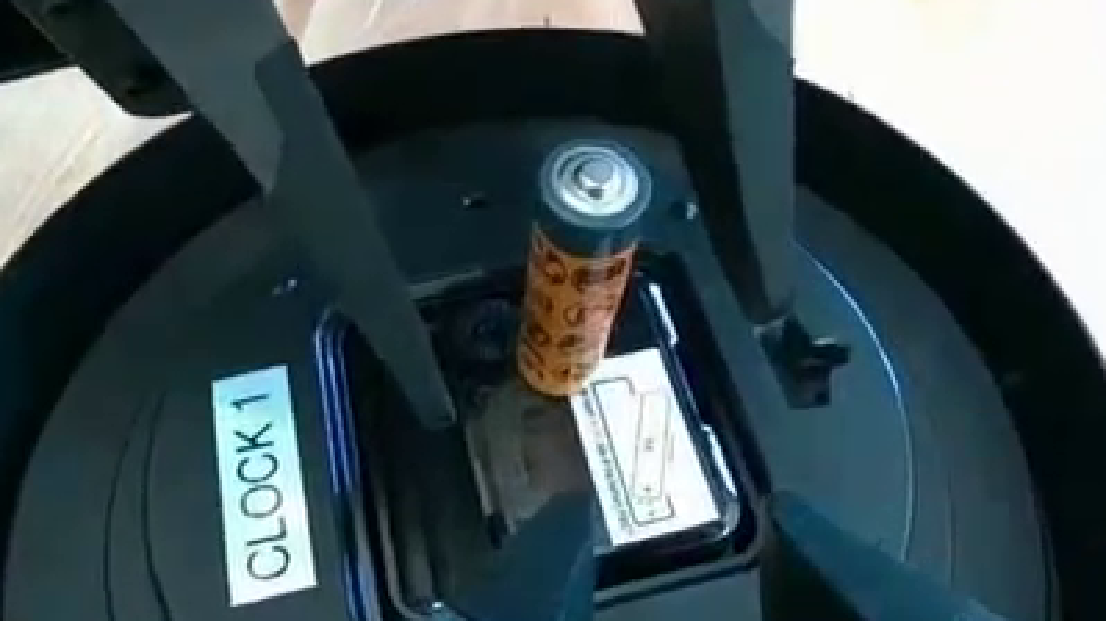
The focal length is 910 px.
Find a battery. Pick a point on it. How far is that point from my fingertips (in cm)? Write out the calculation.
Where the fingertips would meet: pixel (694, 537), depth: about 10.9 cm
Battery: pixel (572, 284), depth: about 12.3 cm
Forward = object depth - fingertip depth = 12.3 - 10.9 = 1.4 cm
Right of the fingertips: about -1.5 cm
Down from the fingertips: about -3.2 cm
Straight-line distance = sqrt(forward^2 + right^2 + down^2) = sqrt(1.4^2 + (-1.5)^2 + (-3.2)^2) = 3.8 cm
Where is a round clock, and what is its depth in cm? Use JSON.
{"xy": [139, 572], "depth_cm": 13.9}
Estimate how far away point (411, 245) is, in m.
0.173
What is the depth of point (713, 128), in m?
0.123
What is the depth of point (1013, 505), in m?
0.155
